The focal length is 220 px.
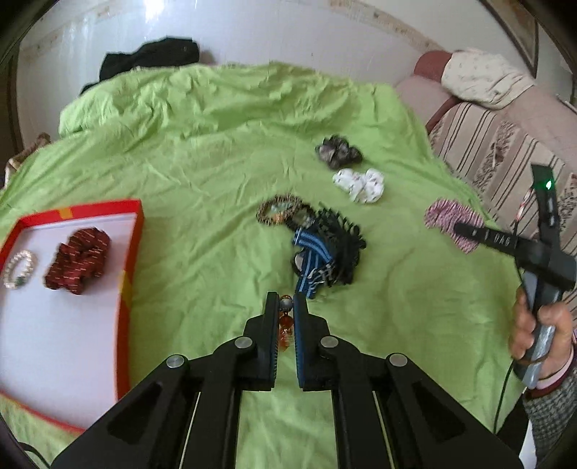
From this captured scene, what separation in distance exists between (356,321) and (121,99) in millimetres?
688

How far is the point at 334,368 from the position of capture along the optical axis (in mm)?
68

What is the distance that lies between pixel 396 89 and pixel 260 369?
3.486 feet

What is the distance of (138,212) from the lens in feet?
0.744

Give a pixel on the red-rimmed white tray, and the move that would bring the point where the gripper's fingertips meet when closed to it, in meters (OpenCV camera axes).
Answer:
(132,252), offset (-0.165, -0.023, 0.065)

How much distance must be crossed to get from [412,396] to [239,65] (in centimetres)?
65.7

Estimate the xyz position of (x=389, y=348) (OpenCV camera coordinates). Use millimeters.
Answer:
(102, 107, 186)

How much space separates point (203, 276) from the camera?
21.4cm

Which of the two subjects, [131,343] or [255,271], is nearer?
[131,343]

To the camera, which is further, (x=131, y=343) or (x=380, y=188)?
(x=380, y=188)

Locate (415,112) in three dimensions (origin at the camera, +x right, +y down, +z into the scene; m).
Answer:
(0.482, -0.484, 0.624)

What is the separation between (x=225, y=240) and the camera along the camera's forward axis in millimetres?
252

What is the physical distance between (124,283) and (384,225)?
35.8 centimetres

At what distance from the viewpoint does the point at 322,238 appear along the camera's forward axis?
10.13 inches

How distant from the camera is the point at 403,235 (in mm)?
322

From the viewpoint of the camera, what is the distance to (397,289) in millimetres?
246

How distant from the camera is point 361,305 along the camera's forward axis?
221mm

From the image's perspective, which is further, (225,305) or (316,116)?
(316,116)

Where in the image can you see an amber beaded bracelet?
[284,320]
